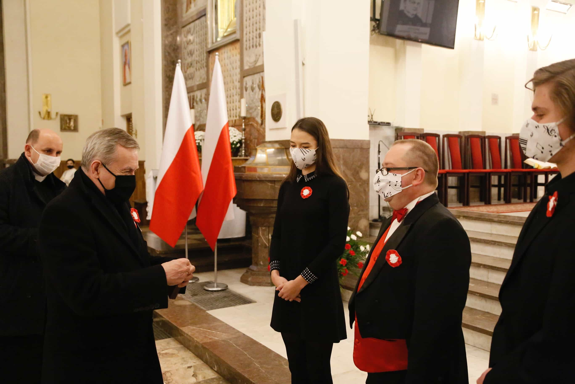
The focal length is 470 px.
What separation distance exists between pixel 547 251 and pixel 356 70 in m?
4.92

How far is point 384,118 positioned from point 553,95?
6211mm

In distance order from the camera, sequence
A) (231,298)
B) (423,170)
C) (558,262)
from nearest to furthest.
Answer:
(558,262) → (423,170) → (231,298)

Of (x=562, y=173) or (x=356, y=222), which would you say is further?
(x=356, y=222)

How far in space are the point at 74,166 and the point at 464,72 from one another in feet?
31.2

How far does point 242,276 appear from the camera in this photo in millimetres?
5492

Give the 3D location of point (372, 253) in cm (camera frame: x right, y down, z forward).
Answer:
(33, 24, 181)

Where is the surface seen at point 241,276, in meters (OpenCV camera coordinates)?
(-0.55, 1.01, 5.61)

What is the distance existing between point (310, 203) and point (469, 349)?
6.60 ft

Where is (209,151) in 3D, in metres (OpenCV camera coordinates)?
(-0.83, -0.42, 5.01)

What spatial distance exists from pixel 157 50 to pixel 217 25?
6.00 ft

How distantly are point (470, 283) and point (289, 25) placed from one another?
3.64m

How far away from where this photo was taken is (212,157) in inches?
195

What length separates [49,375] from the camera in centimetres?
156

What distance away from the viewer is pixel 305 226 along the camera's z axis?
2291 mm

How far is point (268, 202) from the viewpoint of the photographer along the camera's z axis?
5.25m

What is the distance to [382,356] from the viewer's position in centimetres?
165

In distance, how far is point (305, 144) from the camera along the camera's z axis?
2379mm

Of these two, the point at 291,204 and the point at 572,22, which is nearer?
the point at 291,204

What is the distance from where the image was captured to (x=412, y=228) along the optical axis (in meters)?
1.61

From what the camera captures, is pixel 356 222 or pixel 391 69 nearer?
pixel 356 222

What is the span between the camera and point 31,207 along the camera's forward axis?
97.0 inches

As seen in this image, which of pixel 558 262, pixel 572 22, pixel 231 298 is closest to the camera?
pixel 558 262
